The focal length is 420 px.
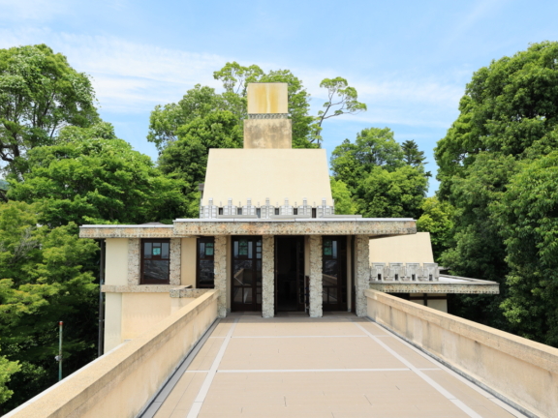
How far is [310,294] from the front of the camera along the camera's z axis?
1425 centimetres

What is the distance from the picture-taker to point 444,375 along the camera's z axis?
7.30 metres

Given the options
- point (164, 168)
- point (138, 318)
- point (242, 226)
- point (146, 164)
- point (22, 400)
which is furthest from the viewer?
point (164, 168)

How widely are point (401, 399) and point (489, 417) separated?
1.17 m

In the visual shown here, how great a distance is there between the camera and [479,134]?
2716 cm

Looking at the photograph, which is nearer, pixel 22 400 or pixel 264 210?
pixel 264 210

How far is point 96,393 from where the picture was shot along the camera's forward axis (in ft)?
13.8

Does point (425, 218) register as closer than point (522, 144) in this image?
No

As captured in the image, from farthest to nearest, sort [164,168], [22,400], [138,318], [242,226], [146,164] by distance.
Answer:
[164,168]
[146,164]
[22,400]
[138,318]
[242,226]

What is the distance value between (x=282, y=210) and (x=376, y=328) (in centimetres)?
745

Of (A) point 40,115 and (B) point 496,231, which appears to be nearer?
(B) point 496,231

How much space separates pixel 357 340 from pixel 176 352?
4644 mm

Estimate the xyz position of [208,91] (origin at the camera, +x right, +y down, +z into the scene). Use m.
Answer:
(-7.48, -12.52, 44.92)

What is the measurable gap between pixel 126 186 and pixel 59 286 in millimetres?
9763

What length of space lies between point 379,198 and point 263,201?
2485cm

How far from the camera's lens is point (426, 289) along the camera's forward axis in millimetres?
16919

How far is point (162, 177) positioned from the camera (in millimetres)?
30498

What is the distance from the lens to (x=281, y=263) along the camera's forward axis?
17.4 m

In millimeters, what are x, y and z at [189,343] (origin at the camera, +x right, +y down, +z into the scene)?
(-1890, 2848, 8892)

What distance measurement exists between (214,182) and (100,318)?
25.8 ft

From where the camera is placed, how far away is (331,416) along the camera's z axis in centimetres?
564

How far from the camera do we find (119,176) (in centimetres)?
2641

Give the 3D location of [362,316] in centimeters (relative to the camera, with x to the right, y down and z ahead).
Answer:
(273, 353, 1393)
